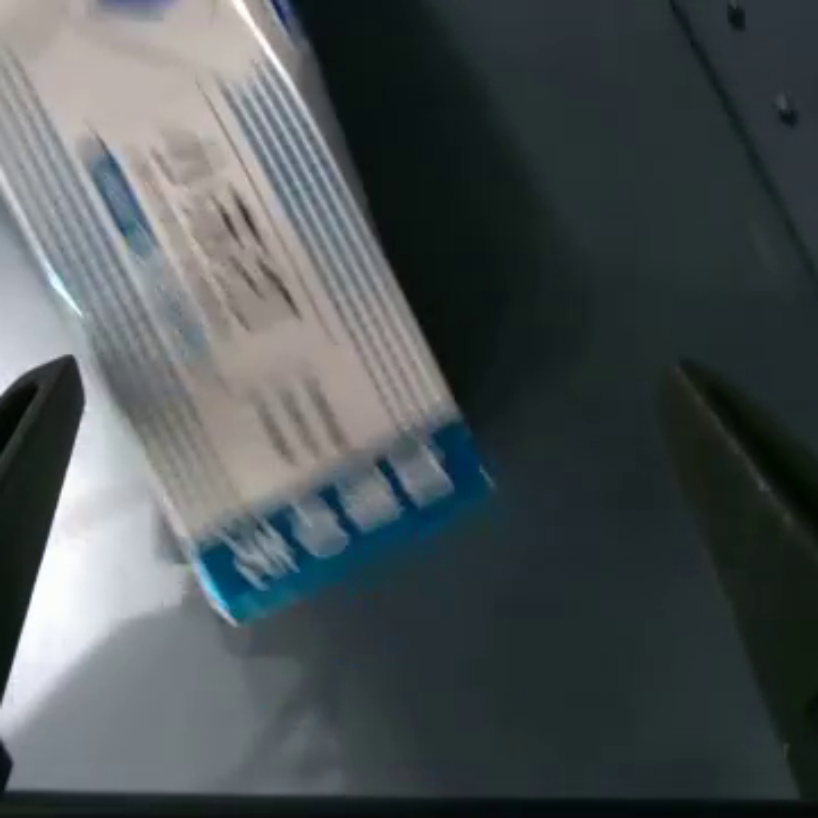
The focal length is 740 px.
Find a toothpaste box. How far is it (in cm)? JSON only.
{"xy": [144, 105], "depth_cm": 13.1}
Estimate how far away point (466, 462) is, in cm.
13.5
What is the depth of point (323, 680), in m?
0.175
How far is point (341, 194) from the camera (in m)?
0.135
